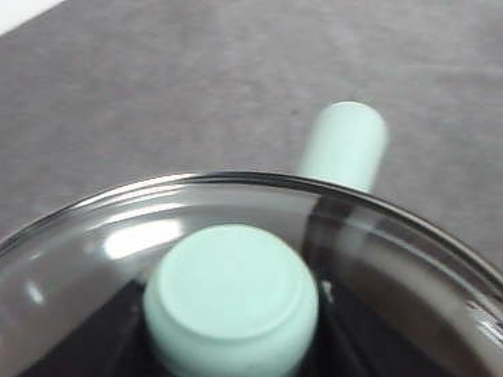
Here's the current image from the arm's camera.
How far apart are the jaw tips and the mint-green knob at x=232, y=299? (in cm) 1.8
